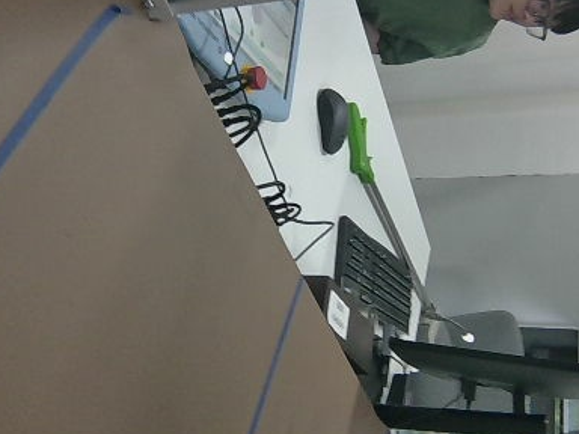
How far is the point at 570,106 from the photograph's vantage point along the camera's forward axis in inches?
94.66

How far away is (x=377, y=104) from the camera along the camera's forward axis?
1436mm

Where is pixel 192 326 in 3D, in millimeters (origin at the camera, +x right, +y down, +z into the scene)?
(-84, 95, 614)

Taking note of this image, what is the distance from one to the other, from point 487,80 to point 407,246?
1.161 m

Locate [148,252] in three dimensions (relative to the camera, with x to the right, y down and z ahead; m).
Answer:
(-0.111, 0.028, 0.559)

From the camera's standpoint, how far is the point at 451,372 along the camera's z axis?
1.145 meters

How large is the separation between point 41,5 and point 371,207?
99.0 centimetres

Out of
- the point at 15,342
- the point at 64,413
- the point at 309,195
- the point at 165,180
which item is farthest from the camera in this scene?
the point at 309,195

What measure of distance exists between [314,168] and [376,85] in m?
0.378

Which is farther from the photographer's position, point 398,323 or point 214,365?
point 398,323

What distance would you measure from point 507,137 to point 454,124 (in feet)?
0.689

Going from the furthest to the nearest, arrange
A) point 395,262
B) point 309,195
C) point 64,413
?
1. point 395,262
2. point 309,195
3. point 64,413

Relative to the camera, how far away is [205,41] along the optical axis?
0.773m

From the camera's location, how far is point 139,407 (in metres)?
0.546

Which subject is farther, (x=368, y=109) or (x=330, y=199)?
(x=368, y=109)

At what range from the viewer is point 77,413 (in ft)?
1.591

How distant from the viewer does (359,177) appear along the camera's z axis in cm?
132.6

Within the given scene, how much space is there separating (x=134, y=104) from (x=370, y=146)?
2.885ft

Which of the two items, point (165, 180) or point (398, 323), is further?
point (398, 323)

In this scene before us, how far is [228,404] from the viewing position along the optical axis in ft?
2.189

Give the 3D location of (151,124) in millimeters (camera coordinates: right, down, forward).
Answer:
(-110, -74, 565)

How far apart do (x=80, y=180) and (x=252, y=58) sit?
0.437 meters

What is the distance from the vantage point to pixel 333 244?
1.199 m
